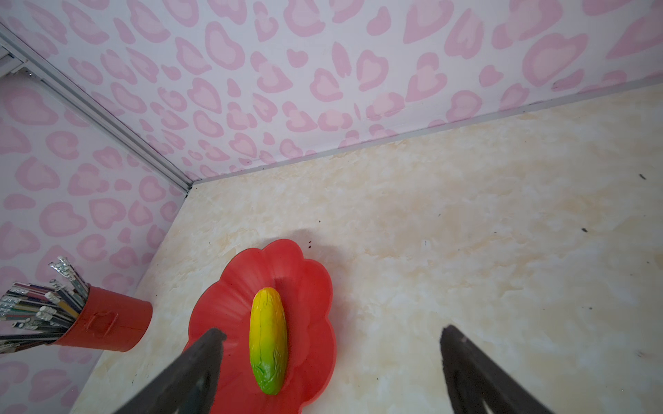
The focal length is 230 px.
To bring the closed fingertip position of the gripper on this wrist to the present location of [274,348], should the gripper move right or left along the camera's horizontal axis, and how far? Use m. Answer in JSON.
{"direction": "left", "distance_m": 0.069}

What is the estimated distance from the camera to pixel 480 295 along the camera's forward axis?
27.7 cm

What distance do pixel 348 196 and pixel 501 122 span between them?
0.282m

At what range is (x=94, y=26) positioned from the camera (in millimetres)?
421

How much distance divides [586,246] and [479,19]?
309 mm

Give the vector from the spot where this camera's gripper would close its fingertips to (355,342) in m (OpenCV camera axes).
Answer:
(0.036, 0.114, 0.209)

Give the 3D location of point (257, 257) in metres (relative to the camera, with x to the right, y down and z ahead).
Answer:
(-0.121, 0.078, 0.391)

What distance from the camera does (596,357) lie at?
8.53 inches

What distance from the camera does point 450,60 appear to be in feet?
1.229

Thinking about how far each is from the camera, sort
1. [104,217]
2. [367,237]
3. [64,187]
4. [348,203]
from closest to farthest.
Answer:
1. [367,237]
2. [348,203]
3. [64,187]
4. [104,217]

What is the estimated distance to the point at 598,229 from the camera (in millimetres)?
266

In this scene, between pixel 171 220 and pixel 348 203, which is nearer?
pixel 348 203

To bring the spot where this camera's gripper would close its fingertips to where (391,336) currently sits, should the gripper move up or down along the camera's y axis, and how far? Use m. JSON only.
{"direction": "down", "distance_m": 0.101}

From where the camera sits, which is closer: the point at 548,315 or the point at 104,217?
the point at 548,315

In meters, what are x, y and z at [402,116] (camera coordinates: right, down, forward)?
(0.147, -0.171, 0.465)

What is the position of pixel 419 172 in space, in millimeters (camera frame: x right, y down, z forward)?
(156, -57, 405)

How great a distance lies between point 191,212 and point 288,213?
32.8 cm

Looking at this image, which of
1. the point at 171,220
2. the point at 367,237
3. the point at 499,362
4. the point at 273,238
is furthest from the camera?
the point at 171,220

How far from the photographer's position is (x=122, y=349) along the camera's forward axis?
17.53 inches

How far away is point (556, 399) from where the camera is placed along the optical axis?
0.213m

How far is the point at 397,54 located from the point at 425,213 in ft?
0.807

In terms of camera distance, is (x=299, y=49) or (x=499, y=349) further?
(x=299, y=49)

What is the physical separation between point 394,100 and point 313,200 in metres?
0.238

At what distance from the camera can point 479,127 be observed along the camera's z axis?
40.5cm

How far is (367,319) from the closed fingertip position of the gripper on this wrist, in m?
0.242

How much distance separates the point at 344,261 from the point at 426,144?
0.253m

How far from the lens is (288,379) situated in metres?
0.306
